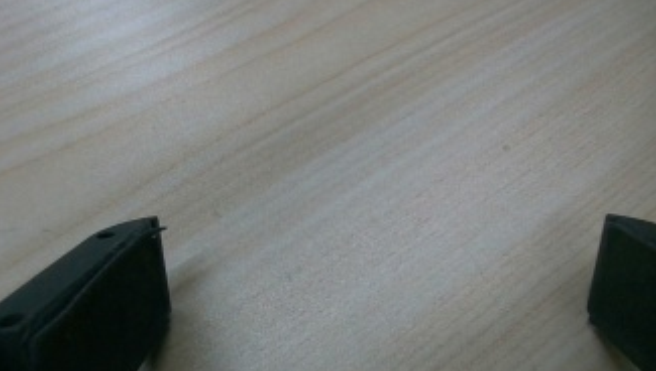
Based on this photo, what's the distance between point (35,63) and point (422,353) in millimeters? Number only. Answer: 137
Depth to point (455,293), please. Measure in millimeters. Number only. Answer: 99
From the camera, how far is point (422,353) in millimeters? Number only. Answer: 92
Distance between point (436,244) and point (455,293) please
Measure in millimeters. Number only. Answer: 12
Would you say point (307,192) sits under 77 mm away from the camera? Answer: Nope.
